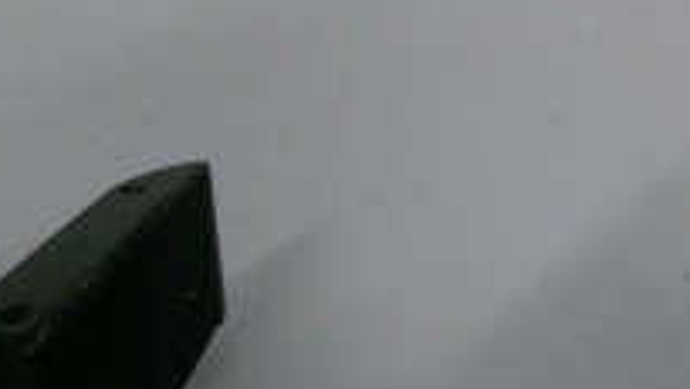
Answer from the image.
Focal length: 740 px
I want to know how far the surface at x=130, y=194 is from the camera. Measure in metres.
0.084 m

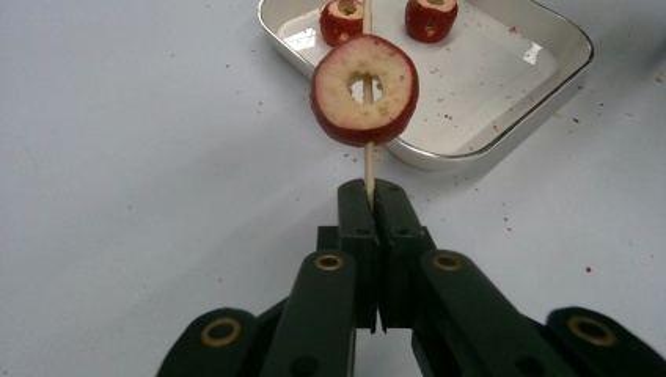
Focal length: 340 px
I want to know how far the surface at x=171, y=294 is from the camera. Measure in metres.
0.123 m

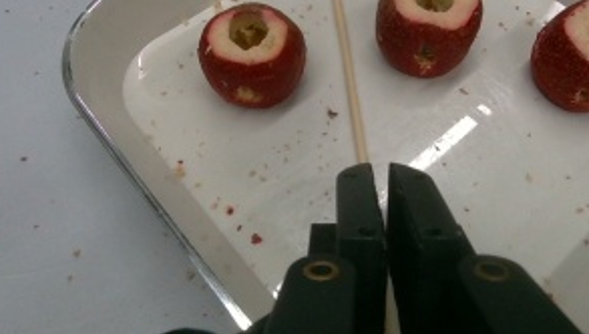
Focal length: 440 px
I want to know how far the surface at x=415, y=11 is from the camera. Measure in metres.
0.116 m

